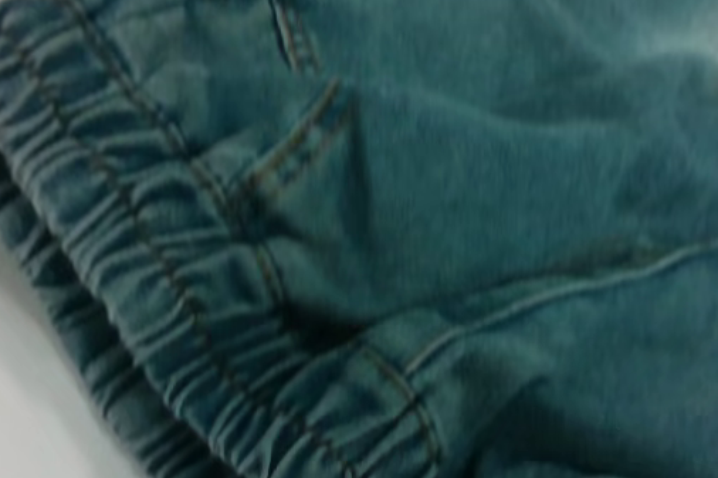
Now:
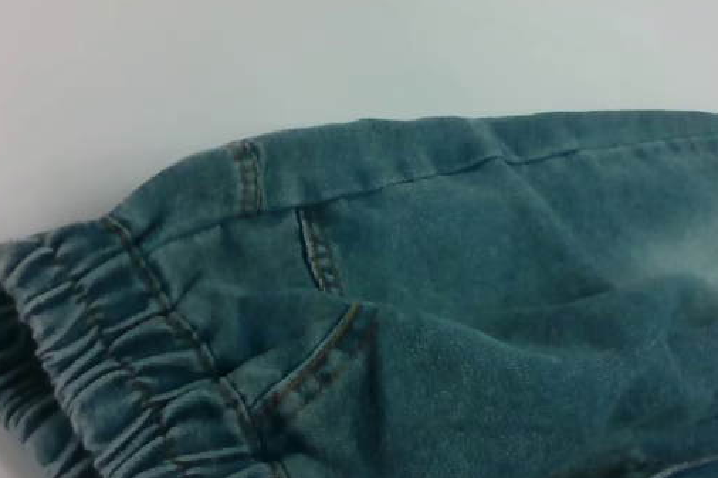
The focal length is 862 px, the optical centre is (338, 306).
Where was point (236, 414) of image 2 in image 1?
[211, 196]
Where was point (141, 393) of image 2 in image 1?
[106, 174]
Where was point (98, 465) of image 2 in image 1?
[67, 248]
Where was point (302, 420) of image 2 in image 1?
[284, 201]
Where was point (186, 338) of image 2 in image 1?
[152, 118]
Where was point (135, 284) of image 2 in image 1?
[92, 62]
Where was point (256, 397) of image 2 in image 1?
[231, 178]
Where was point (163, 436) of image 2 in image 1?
[134, 217]
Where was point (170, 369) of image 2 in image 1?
[137, 149]
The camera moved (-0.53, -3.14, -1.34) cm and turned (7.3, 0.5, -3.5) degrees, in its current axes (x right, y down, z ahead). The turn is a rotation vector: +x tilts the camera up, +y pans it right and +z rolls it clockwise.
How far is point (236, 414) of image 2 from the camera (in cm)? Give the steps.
Match in image 1: (211, 196)
Lens distortion: small
Without the rotation = (211, 196) rotated by (-7.3, -0.5, 3.5) degrees = (208, 299)
Disparity in y = 299 - 414 = -115 px
Pixels from centre = 299 - 306 = -7 px
Depth = (focal length × move down - pixels from centre × move ahead) / disparity = (862 × (-3.14) - (-7) × (-1.34)) / (-115) = (-2706.68 - 9.38) / (-115) = -2716.06 / (-115) = 23.6 cm
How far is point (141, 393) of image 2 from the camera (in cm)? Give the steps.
Match in image 1: (106, 174)
Lens distortion: small
Without the rotation = (106, 174) rotated by (-7.3, -0.5, 3.5) degrees = (106, 271)
Disparity in y = 271 - 393 = -122 px
Pixels from centre = 271 - 306 = -35 px
Depth = (focal length × move down - pixels from centre × move ahead) / disparity = (862 × (-3.14) - (-35) × (-1.34)) / (-122) = (-2706.68 - 46.9) / (-122) = -2753.58 / (-122) = 22.6 cm
